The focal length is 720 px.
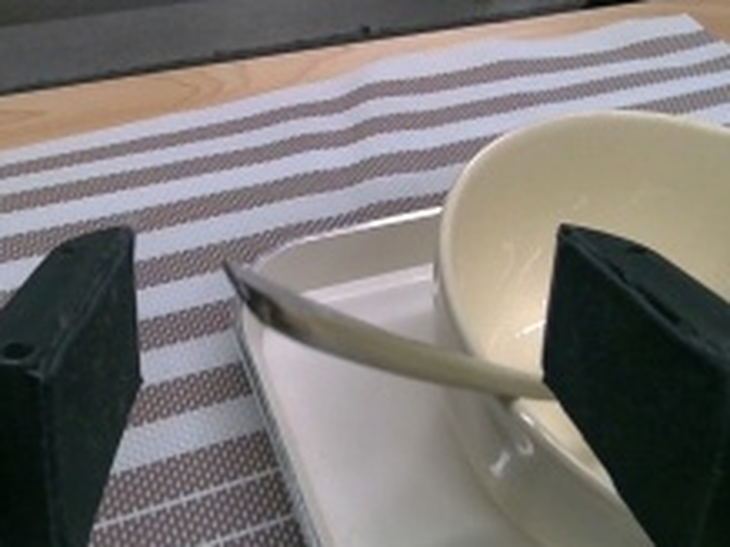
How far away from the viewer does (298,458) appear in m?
0.175

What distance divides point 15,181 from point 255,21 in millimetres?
1209

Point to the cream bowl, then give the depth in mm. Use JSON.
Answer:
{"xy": [708, 238], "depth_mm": 207}

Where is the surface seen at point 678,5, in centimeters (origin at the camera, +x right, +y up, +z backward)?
(17.8, 15.5, -43.5)

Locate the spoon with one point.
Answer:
(361,341)

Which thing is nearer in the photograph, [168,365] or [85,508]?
[85,508]

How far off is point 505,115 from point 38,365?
265 millimetres

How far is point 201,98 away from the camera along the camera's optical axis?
0.302m

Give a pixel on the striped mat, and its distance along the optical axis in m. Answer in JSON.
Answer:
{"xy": [61, 218], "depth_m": 0.229}

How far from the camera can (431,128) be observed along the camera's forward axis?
29.0 cm

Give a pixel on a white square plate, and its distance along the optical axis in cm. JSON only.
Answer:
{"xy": [345, 505], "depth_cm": 18.3}

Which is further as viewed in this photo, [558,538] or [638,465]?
[558,538]

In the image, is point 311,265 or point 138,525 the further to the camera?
point 311,265

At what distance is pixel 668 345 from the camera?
8.2 cm

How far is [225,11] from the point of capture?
1.363 metres

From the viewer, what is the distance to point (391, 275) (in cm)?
23.5

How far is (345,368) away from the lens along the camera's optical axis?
8.23 inches

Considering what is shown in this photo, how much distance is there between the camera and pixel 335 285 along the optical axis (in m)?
0.227

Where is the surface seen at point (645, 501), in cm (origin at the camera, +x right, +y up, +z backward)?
(3.1, -2.5, -8.7)

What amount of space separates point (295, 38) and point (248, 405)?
1.249 m

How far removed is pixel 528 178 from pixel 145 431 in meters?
0.119
